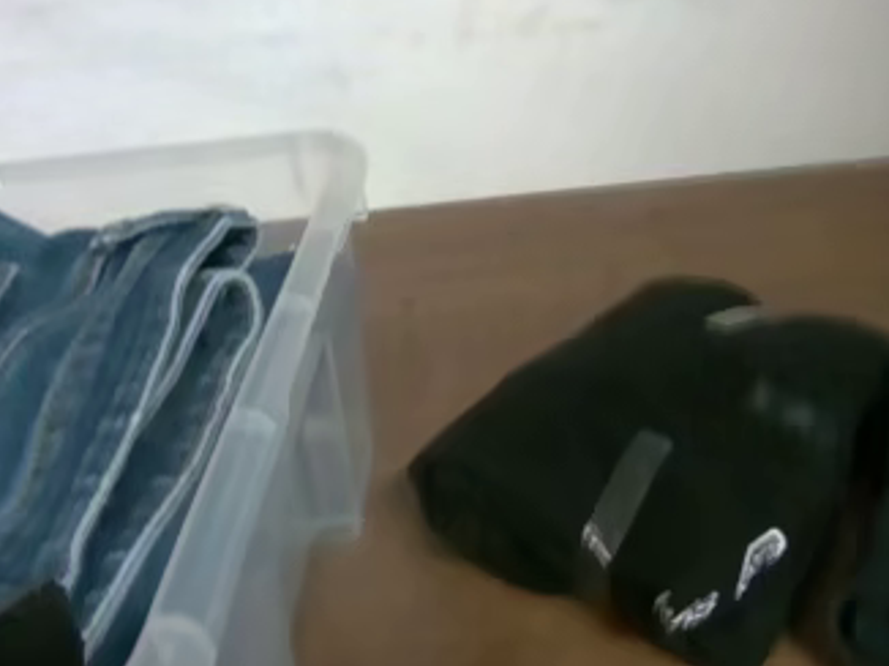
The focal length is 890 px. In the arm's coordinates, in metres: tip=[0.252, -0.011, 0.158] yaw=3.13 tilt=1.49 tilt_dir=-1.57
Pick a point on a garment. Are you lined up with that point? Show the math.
Garment: at (699, 391)
Spot straight below the gripper: below the image
Error right in the image ≈ 0.061 m
Error up in the image ≈ 0.202 m
Image right, in the arm's axes = (cos(yaw), sin(yaw)) = (cos(3.13), sin(3.13)) = (-1.000, 0.012)
Image up, in the arm's axes = (-sin(yaw), cos(yaw)) = (-0.012, -1.000)
Move = error right × image right + error up × image up = 0.061 × (-1.000, 0.012) + 0.202 × (-0.012, -1.000) = (-0.063, -0.201) m
Goal = tip + move = (0.252, -0.011) + (-0.063, -0.201) = (0.189, -0.212) m
Distance to move = √((-0.063)² + (-0.201)²) = 0.211 m
Lined up (within 0.02 m)? 0.211 ≥ 0.02, so no
